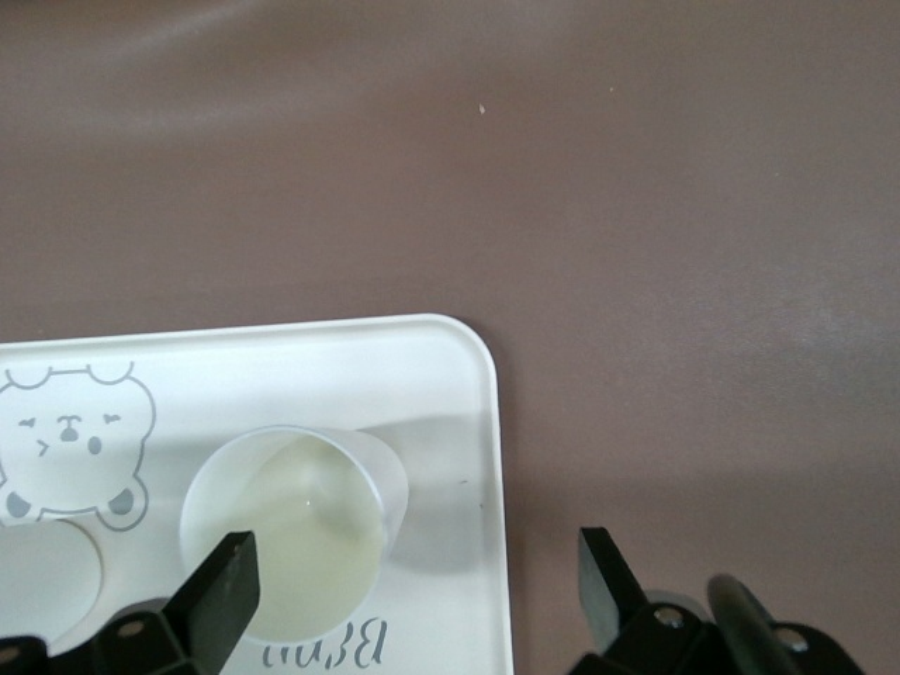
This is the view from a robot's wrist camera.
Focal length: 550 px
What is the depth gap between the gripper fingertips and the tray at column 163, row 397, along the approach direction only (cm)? Around 12.2 cm
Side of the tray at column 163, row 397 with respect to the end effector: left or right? Left
